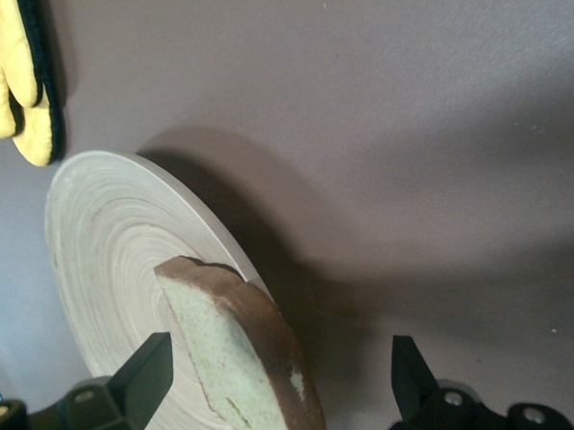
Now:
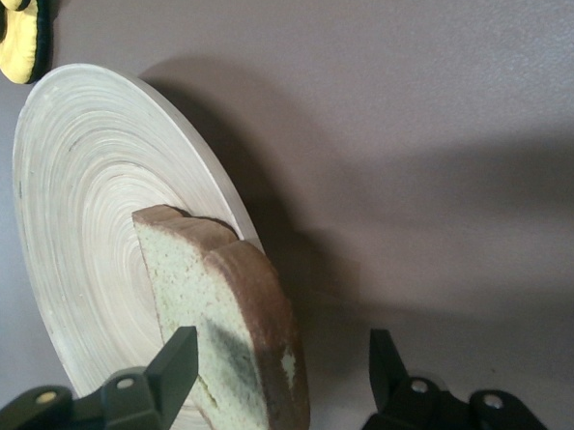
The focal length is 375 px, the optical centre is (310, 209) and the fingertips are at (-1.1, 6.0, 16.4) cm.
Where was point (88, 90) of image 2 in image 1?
[101, 170]
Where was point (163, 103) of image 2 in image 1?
[164, 176]
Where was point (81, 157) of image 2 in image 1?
[103, 224]
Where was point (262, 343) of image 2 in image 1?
[272, 367]
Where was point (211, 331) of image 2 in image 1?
[233, 363]
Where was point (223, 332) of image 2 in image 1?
[242, 362]
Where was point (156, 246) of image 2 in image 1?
[177, 295]
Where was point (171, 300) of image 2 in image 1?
[198, 339]
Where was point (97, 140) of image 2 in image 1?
[114, 208]
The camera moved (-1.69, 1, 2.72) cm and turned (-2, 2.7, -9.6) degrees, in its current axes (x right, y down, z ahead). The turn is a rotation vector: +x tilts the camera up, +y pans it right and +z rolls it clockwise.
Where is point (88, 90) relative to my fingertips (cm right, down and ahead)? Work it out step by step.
Match in image 1: (101, 170)
Lens distortion: small
Without the rotation = (101, 170) rotated by (2, -2.7, 9.6) degrees = (87, 118)
Parallax in y = 118 - 90 = 28 px
Pixels from centre = 118 - 209 = -91 px
Depth = (focal length × move down - pixels from centre × move ahead) / parallax = (375 × 1 - (-91) × 2.72) / 28 = (375 - (-247.52)) / 28 = 622.52 / 28 = 22.2 cm
Right of the camera ≈ -13.3 cm
Down from the camera ≈ -7.1 cm
From the fingertips = (right, down, depth) - fingertips = (-13.3, -7.1, 22.2) - (-1.1, 6.0, 16.4) = (-12.2, -13.1, 5.8) cm
Is that point where the fingertips would close? no
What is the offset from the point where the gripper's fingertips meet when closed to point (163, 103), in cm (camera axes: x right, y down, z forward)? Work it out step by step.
Match in image 1: (164, 176)
Lens distortion: small
Without the rotation = (164, 176) rotated by (2, -2.7, 9.6) degrees = (151, 136)
Parallax in y = 136 - 103 = 33 px
Pixels from centre = 136 - 209 = -73 px
Depth = (focal length × move down - pixels from centre × move ahead) / parallax = (375 × 1 - (-73) × 2.72) / 33 = (375 - (-198.56)) / 33 = 573.56 / 33 = 17.4 cm
Right of the camera = (x - centre x) × depth / focal length = (163 - 310) × 17.4 / 375 = -6.8 cm
Down from the camera = (y - centre y) × depth / focal length = (103 - 209) × 17.4 / 375 = -4.9 cm
From the fingertips = (right, down, depth) - fingertips = (-6.8, -4.9, 17.4) - (-1.1, 6.0, 16.4) = (-5.7, -10.9, 1.0) cm
Is that point where the fingertips would close? no
